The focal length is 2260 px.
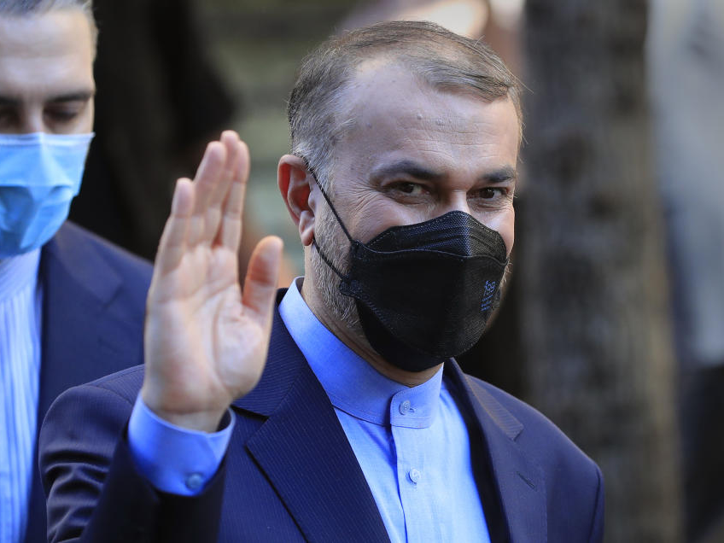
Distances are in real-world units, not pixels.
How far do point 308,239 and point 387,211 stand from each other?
1.41ft

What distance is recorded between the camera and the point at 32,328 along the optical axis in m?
6.50

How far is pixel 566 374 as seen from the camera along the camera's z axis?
31.2 ft

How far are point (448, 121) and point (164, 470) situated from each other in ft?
4.40

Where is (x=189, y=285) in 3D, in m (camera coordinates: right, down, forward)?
(-0.31, 0.02, 3.99)

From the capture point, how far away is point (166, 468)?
3.91 metres

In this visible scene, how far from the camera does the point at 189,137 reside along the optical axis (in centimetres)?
1257

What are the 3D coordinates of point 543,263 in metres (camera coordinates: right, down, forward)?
(0.76, -0.03, 9.51)

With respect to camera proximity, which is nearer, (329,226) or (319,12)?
(329,226)

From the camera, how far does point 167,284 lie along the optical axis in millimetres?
3941

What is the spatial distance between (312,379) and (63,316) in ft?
5.59

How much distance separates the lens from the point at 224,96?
1229 cm

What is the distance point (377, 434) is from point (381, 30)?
3.28 ft

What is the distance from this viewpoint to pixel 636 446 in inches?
370

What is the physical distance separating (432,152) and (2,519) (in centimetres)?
169

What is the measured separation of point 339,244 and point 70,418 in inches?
31.2

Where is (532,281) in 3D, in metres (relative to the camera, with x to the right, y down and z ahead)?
(0.73, 0.04, 9.65)

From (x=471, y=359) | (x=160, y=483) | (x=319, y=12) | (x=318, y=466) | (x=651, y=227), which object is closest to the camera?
(x=160, y=483)

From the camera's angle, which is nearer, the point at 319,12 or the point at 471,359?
the point at 471,359

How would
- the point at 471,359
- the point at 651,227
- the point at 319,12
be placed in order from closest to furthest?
the point at 651,227
the point at 471,359
the point at 319,12

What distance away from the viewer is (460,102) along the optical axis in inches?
197

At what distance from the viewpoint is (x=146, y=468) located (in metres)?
3.93
